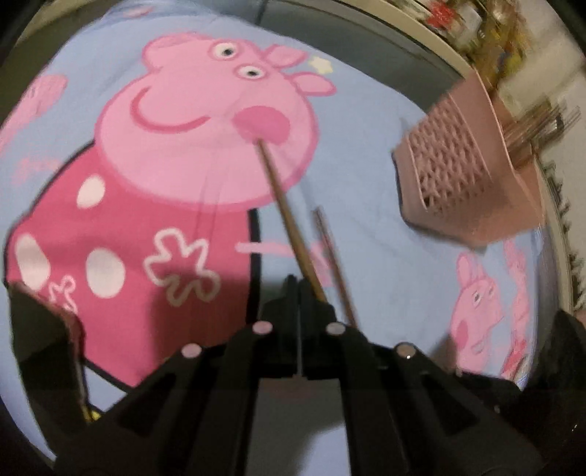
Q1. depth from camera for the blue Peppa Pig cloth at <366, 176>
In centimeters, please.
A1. 17.3

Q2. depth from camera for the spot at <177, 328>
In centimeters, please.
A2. 9.8

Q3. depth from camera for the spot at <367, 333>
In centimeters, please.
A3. 13.6

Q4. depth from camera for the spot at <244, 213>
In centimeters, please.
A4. 12.7

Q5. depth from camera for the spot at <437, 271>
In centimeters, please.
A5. 17.5

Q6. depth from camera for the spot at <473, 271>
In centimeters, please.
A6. 19.5

